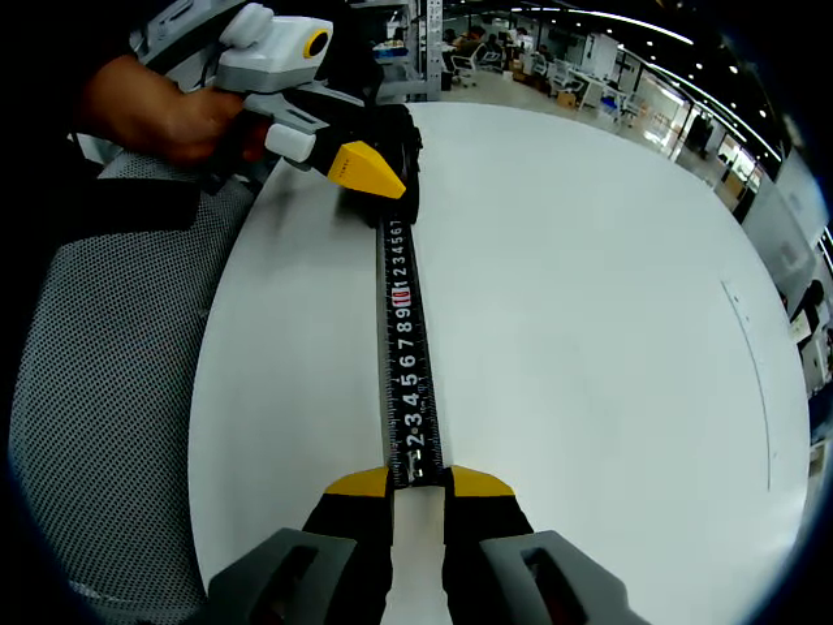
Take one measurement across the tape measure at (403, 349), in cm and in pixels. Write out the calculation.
Physical size ≈ 2.2 cm
Endpoints: (383, 352), (427, 347)
Size in pixels = √((427 − 383)² + (352 − 347)²) = 44 px
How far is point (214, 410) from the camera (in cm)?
13.8
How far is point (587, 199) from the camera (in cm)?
22.7
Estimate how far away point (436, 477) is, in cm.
10.5
